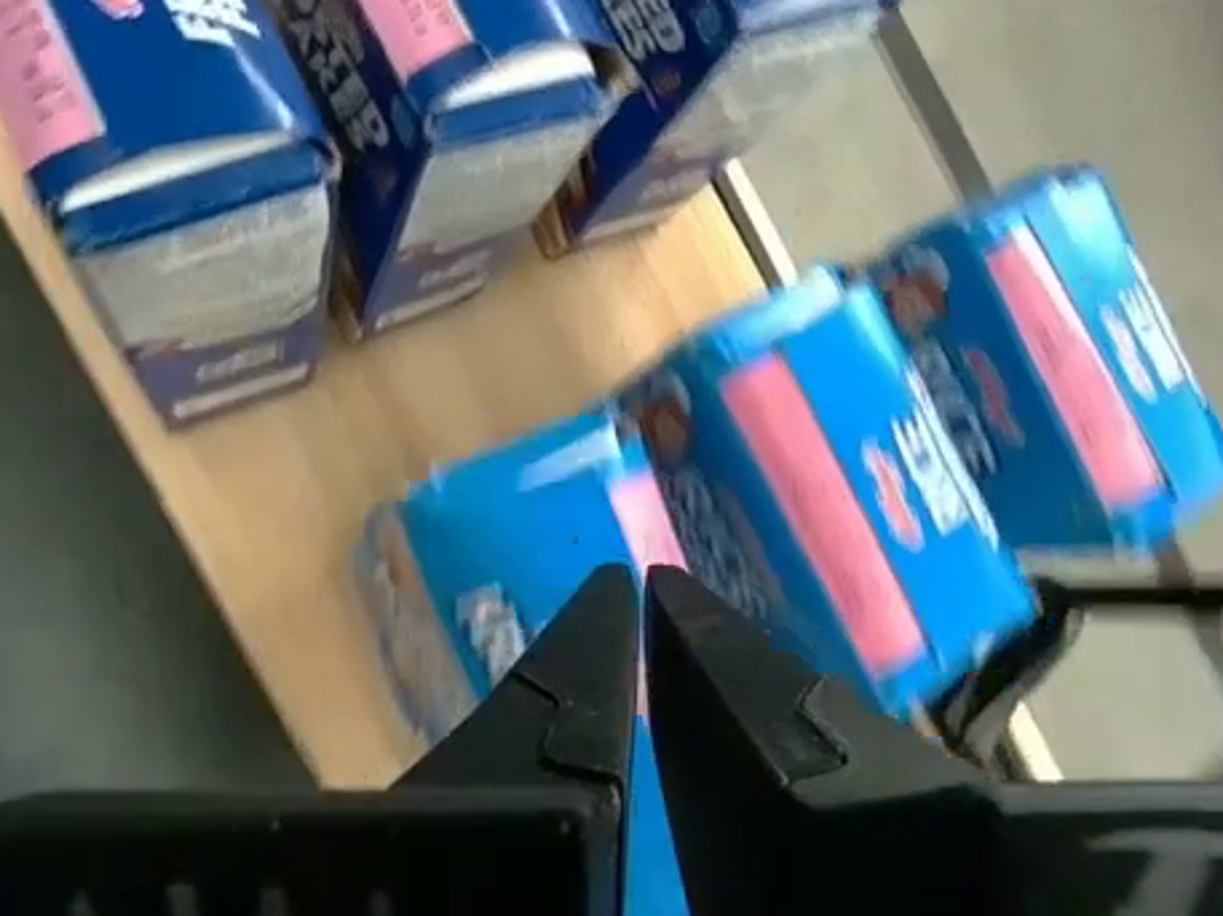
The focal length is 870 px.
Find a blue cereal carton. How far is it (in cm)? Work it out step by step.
Pixel: (1034, 325)
Edges: (977, 204), (1142, 547)
Size in pixels = sqrt((1142 - 977)^2 + (547 - 204)^2) = 381 px
Physical size ≈ 7.4 cm
Distance = focal length * physical size / size in pixels = 870 * 7.4 / 381 = 16.9 cm
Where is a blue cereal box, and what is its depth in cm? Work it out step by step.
Pixel: (820, 494)
Edges: (725, 320), (923, 703)
Size in pixels = sqrt((923 - 725)^2 + (703 - 320)^2) = 431 px
Physical size ≈ 7.2 cm
Distance = focal length * physical size / size in pixels = 870 * 7.2 / 431 = 14.5 cm
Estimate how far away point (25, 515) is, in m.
0.253
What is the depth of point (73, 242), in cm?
11.5
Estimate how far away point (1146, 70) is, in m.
1.667
